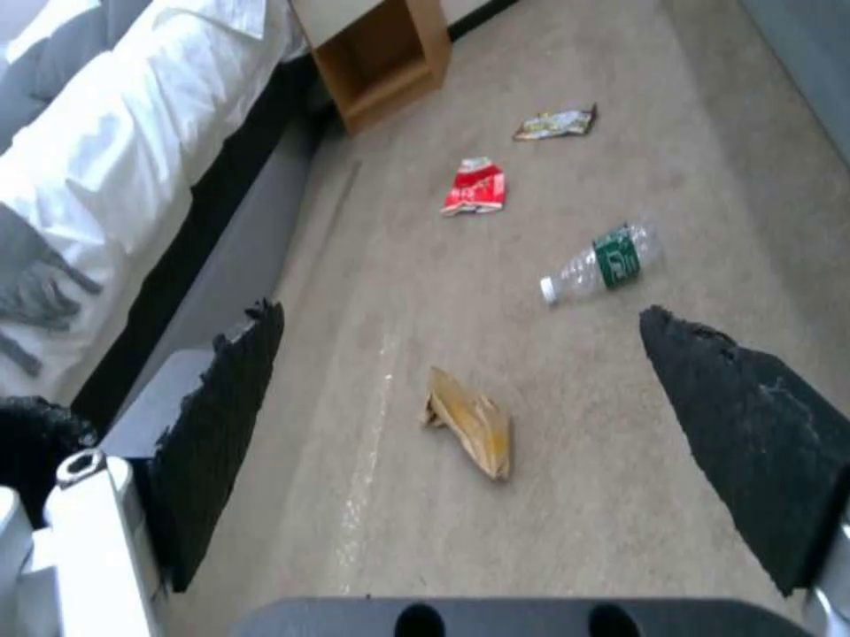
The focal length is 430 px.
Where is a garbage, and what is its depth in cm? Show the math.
Position in the image: (474, 417)
Endpoints: (428, 389), (509, 454)
Apparent size = sqrt((509 - 428)^2 + (454 - 389)^2) = 104 px
Physical size: about 14.9 cm
Depth = focal length * physical size / apparent size = 430 * 14.9 / 104 = 61.6 cm
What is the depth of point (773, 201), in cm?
61.6
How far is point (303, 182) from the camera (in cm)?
158.6
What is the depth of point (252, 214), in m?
1.259
